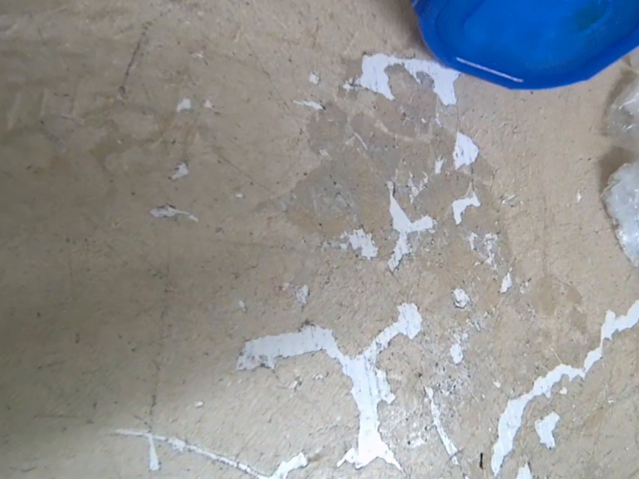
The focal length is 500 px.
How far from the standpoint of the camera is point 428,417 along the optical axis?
19.8 centimetres

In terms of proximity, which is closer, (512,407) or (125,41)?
(125,41)

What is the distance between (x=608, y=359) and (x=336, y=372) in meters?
0.15

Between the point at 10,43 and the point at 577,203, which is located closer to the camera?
the point at 10,43

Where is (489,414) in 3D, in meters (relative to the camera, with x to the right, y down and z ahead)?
(0.075, 0.072, 0.210)

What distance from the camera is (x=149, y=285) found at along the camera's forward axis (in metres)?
0.17

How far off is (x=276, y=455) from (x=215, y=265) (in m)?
0.06

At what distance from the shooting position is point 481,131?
0.22m

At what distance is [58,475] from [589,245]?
23.2cm

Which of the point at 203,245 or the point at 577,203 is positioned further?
the point at 577,203

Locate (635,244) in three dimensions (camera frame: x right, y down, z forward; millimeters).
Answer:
(170, 2, 243)

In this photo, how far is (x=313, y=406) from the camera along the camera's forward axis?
0.599 feet

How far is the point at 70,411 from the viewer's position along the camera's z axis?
15.8cm

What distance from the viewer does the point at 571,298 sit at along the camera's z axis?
233 mm

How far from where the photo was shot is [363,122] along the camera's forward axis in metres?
0.20

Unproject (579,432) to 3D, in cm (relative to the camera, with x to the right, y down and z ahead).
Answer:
(12.9, 9.1, 22.9)

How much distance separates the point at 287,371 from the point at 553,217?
0.477 ft

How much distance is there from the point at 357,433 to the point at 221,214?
8.8 centimetres

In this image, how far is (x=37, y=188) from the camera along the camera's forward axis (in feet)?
0.52

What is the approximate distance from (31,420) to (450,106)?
176 millimetres

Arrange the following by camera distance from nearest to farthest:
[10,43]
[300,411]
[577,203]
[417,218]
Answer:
1. [10,43]
2. [300,411]
3. [417,218]
4. [577,203]

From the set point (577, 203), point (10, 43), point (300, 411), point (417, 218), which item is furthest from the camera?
point (577, 203)

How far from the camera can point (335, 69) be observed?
0.19 metres
